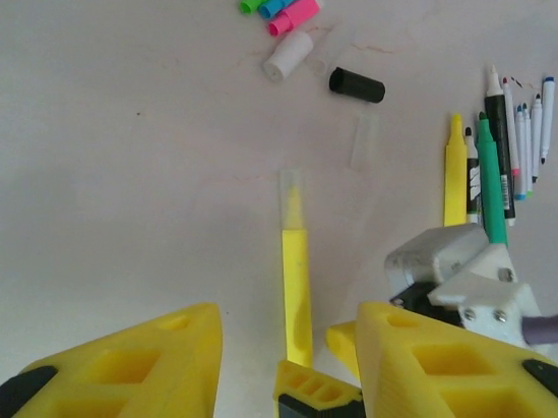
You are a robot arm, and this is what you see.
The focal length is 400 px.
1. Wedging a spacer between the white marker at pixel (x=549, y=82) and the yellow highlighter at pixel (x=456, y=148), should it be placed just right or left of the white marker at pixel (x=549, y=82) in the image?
left
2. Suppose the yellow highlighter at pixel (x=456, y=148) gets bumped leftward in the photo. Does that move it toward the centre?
yes
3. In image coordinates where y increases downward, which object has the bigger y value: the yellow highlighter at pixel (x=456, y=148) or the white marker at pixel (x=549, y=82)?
the yellow highlighter
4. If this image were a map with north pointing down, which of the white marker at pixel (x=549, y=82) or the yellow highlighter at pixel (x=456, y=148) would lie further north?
the yellow highlighter
